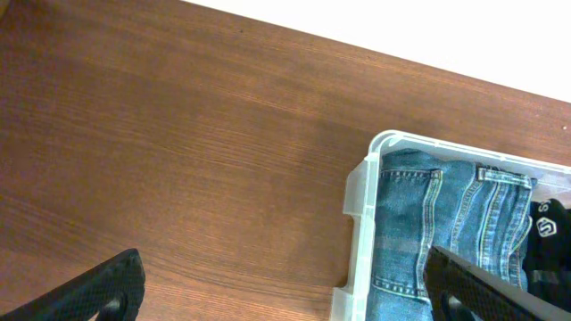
Point (256, 56) sits four hundred seventy-three millimetres from the camera.
Depth-wise, point (158, 49) exceeds point (533, 271) by one hundred eleven millimetres.
The distance separating point (129, 23) and point (158, 49) is roughly sixty-five millimetres.
Measured from the camera, point (403, 186) is three hundred thirty-one millimetres away.
In this image, the depth of point (297, 84) is roughly four hundred seventy millimetres.
Relative to the camera, point (31, 173) sits at a depth of three hundred ninety-five millimetres.
